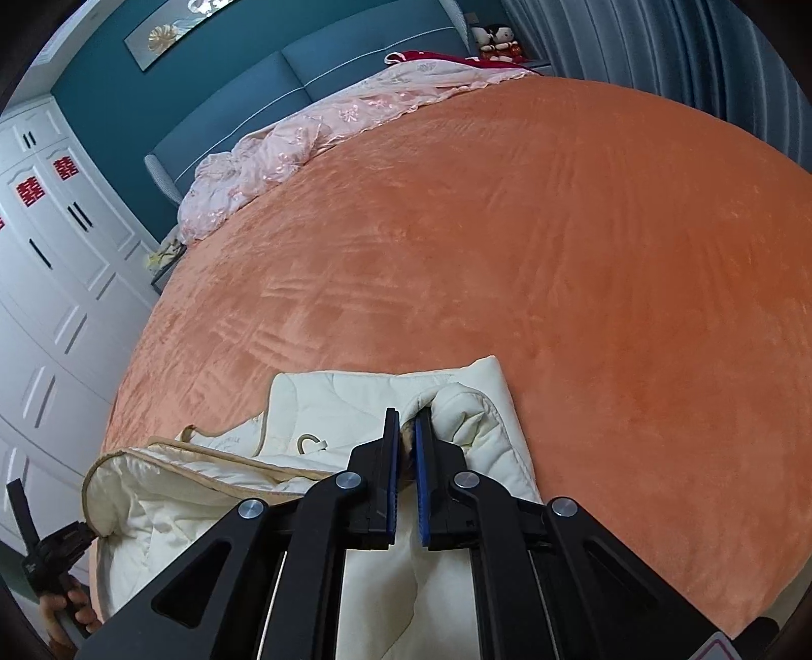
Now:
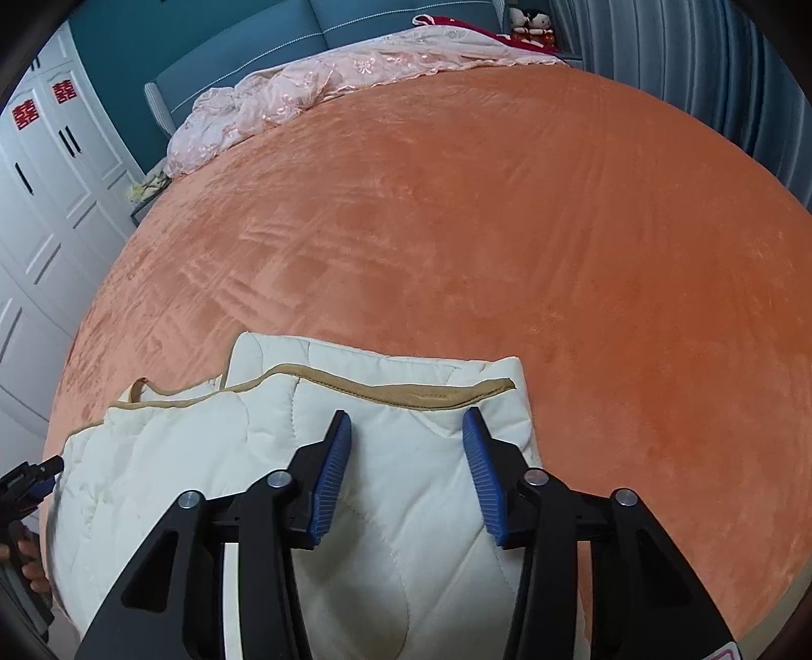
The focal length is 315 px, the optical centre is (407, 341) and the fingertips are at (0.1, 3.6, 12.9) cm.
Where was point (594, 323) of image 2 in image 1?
[570, 318]
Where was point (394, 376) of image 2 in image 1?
[402, 390]
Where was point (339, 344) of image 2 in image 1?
[358, 372]
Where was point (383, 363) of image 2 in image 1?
[393, 381]
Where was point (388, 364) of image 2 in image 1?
[396, 381]
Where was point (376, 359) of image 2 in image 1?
[386, 379]
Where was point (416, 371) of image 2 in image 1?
[419, 382]
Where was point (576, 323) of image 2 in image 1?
[554, 321]
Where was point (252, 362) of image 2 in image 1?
[288, 397]
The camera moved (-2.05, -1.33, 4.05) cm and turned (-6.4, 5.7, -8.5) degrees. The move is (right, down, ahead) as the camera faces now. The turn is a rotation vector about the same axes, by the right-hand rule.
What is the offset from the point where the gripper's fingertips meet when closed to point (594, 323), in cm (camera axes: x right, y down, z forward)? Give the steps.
Same point in image 1: (570, 318)
Lens distortion: too large to triangulate
Depth by eye ≈ 18.1 cm
Right of the camera ≈ 12.3 cm
Down from the camera ≈ -1.2 cm
Offset = (right, down, depth) - fingertips = (12.3, -1.2, 18.1) - (0.1, 3.6, 12.9) = (12.2, -4.8, 5.2) cm
Would the fingertips close on that exact spot? no
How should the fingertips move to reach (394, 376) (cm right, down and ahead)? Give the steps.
Same point in image 1: (402, 390)
Lens distortion: small
Corrected for the turn = (402, 390) rotated by (6.4, -5.7, 8.5) degrees = (366, 351)
Disparity in x = 366 - 394 = -28 px
Pixels from centre = 366 - 407 = -41 px
Depth = (focal length · move right - pixels from centre · move ahead) / disparity = (315 · (-2.05) - (-41) · 4.05) / (-28) = (-645.75 - (-166.05)) / (-28) = -479.7 / (-28) = 17.1 cm
Right of the camera = (x - centre x) · depth / focal length = (394 - 407) · 17.1 / 315 = -0.7 cm
Down from the camera = (y - centre y) · depth / focal length = (376 - 341) · 17.1 / 315 = 1.9 cm
Offset = (right, down, depth) - fingertips = (-0.7, 1.9, 17.1) - (0.1, 3.6, 12.9) = (-0.8, -1.7, 4.2) cm
Would the fingertips close on that exact spot? no
